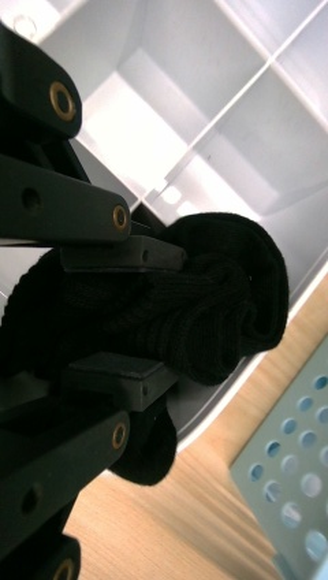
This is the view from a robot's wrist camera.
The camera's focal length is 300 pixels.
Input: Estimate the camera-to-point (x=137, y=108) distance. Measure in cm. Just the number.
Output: 16.2
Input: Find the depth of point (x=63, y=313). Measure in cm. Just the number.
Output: 8.7
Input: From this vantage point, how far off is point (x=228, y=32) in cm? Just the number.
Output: 12.2
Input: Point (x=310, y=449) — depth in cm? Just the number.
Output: 13.9
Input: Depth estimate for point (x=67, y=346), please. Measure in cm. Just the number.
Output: 8.9
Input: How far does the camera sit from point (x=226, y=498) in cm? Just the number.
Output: 17.7
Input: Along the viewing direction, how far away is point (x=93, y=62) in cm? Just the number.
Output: 13.8
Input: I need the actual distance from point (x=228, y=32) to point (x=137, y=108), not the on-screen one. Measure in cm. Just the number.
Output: 5.8
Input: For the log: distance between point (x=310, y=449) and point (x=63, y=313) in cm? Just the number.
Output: 13.1
